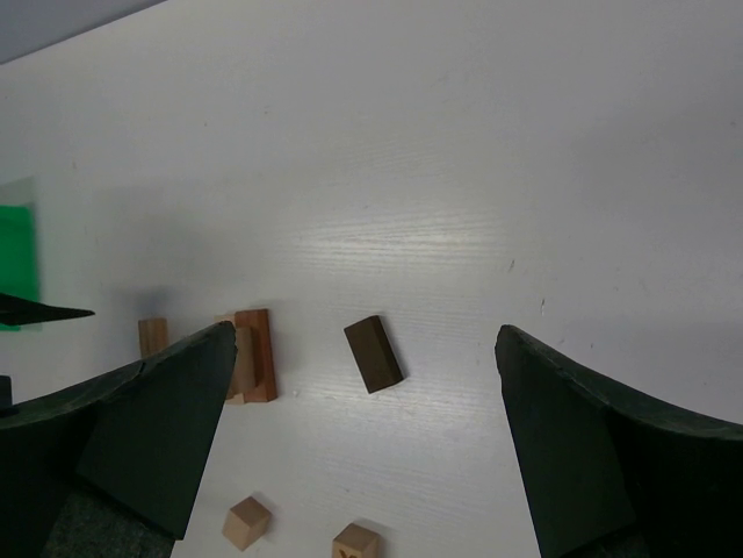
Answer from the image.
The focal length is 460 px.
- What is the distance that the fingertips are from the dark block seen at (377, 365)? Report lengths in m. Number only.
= 0.24
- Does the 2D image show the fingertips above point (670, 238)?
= no
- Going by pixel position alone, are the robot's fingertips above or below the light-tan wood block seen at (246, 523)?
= above
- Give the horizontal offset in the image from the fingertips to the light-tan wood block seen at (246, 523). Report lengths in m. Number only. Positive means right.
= -0.12
